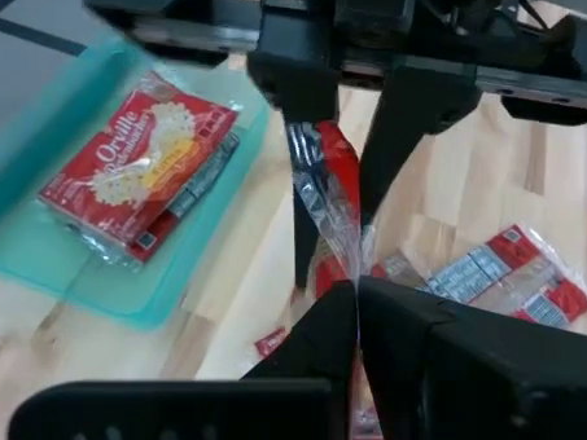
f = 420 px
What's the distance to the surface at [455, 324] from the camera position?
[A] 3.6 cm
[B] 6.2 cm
[B] 6.2 cm

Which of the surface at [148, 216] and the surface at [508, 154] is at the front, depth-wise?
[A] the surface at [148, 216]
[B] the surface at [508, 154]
[A] the surface at [148, 216]

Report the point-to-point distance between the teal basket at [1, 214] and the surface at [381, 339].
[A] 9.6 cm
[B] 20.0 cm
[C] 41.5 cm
[C] 41.5 cm

